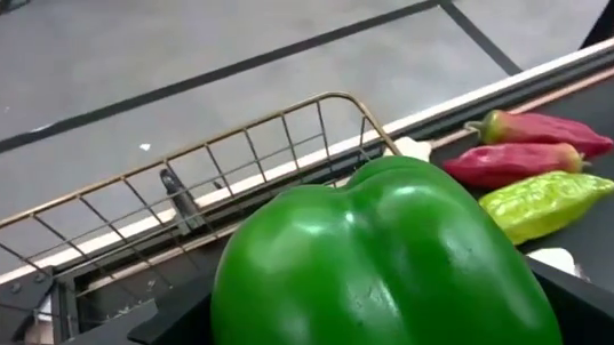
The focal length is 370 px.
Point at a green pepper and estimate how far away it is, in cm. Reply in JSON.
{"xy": [387, 290], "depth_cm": 6.5}
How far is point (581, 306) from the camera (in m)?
0.07
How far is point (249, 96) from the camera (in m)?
1.62
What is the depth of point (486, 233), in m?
0.07
